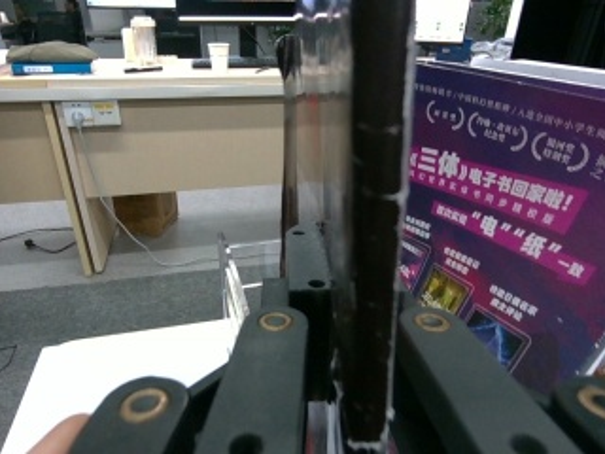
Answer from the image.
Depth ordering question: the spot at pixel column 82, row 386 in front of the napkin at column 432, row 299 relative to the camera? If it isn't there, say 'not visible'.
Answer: not visible
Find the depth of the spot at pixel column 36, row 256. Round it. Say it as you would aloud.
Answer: Six feet.
